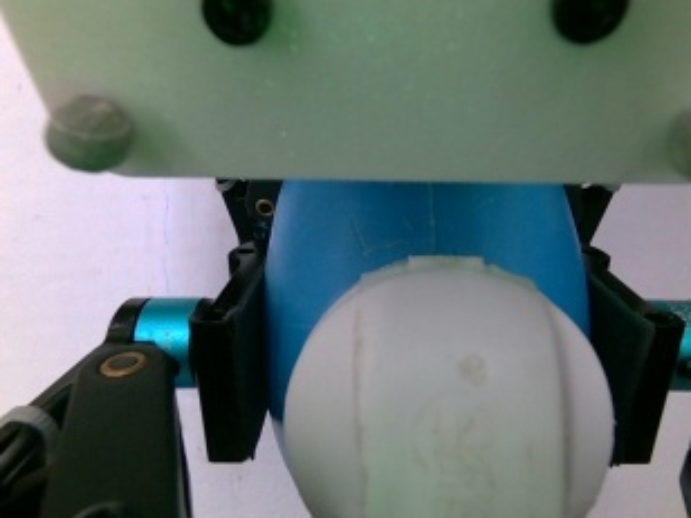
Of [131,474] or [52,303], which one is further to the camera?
[52,303]

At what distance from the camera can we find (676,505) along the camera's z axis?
250 mm

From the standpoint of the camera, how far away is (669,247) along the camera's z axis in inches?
9.72

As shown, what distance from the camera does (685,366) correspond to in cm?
7.5

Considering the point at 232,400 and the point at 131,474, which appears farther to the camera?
the point at 232,400

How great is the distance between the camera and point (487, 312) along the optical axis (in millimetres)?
63

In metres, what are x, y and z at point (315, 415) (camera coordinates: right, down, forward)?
(-0.004, 0.019, 0.060)

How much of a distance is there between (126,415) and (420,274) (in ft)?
0.140

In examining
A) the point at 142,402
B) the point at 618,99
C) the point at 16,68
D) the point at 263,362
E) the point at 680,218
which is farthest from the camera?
the point at 16,68

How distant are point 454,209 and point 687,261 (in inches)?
9.32

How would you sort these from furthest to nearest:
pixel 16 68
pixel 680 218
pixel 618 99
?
1. pixel 16 68
2. pixel 680 218
3. pixel 618 99

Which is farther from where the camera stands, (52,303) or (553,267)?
(52,303)

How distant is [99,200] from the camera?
0.273 meters

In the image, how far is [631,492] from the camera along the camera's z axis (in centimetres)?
25.2

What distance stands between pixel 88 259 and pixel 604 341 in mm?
268

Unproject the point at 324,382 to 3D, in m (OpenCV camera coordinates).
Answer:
(-0.003, 0.015, 0.061)

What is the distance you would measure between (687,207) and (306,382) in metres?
0.263

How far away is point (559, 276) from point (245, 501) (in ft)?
0.822

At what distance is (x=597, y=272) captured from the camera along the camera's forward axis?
0.295 ft

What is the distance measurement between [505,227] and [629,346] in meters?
0.028

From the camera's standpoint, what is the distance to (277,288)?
8.5 cm

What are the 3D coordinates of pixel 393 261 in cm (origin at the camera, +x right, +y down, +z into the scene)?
(0.7, 0.0, 7.5)

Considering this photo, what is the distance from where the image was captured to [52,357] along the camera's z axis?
10.99 inches
